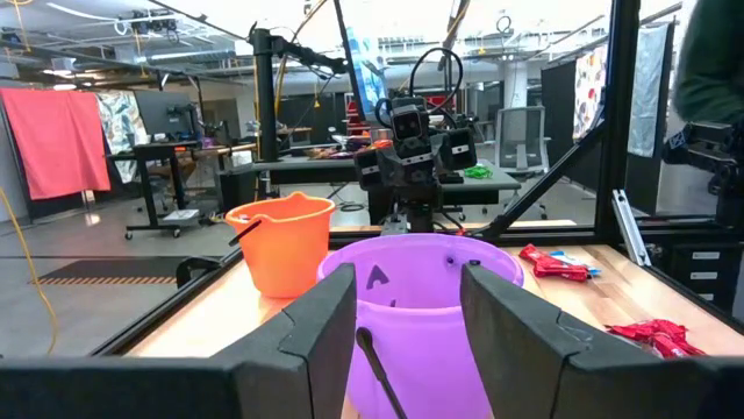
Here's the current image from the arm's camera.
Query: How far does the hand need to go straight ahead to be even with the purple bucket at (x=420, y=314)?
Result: Around 11.5 cm.
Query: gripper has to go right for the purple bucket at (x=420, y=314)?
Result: Yes.
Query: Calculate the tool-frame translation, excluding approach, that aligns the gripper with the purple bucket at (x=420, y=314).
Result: Right: 1.9 cm; down: 9.3 cm.
